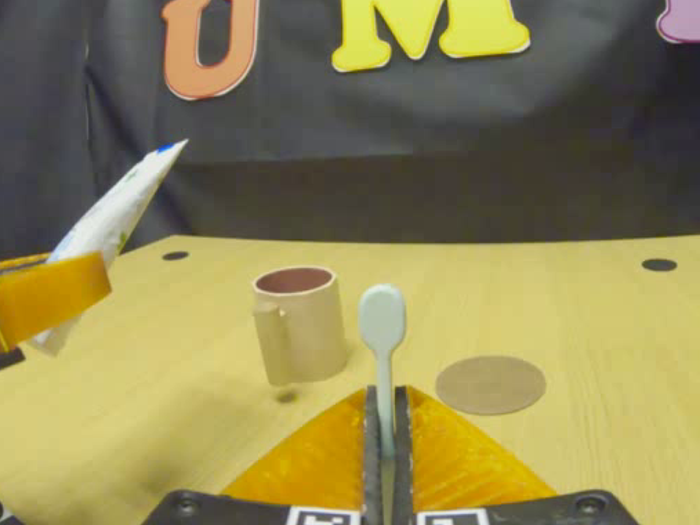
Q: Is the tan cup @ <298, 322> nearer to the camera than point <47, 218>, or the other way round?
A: the tan cup @ <298, 322>
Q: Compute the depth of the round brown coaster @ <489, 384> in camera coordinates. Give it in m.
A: 0.349m
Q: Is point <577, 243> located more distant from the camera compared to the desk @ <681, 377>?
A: yes
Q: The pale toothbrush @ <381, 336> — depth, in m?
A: 0.138m
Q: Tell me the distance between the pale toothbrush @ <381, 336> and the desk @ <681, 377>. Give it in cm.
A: 31.3cm
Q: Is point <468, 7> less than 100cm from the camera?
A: yes
